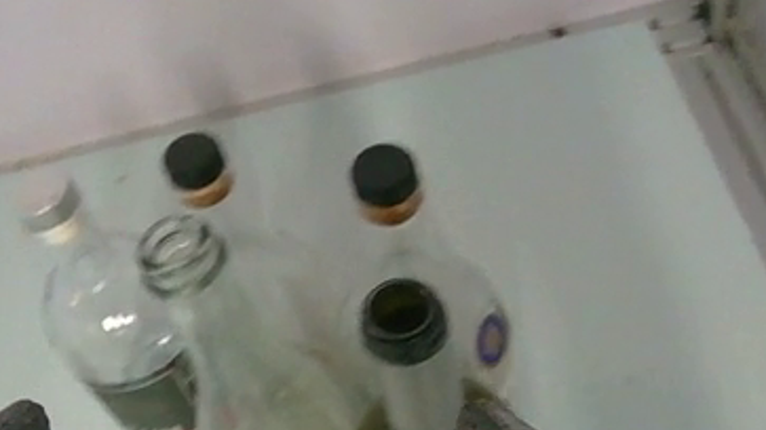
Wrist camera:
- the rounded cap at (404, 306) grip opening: 2.7 cm
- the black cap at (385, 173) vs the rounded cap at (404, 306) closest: The rounded cap
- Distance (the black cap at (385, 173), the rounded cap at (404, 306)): 9.7 cm
